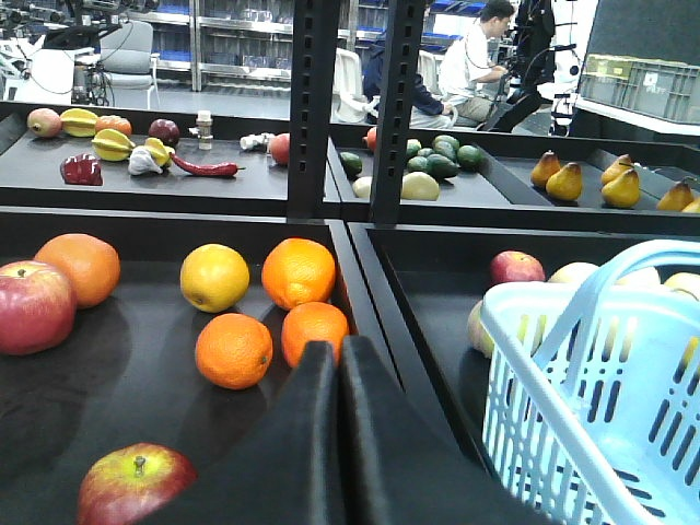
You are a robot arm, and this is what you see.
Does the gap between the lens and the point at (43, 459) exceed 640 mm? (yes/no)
no
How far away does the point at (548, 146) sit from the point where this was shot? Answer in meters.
1.642 m
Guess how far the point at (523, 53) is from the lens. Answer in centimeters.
252.3 cm
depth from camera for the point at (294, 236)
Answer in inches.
31.9 in
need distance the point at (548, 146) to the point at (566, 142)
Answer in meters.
0.055 m
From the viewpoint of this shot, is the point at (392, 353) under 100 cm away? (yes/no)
yes
